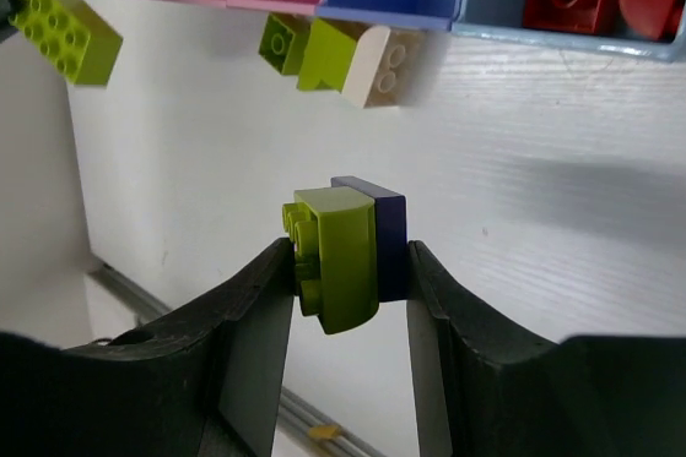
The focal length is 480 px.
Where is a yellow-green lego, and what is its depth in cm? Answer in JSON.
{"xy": [76, 39], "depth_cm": 24.1}
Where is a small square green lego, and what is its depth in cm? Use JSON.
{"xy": [286, 36], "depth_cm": 32.1}
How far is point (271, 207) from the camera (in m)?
0.40
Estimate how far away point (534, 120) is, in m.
0.24
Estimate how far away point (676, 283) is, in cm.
20.7
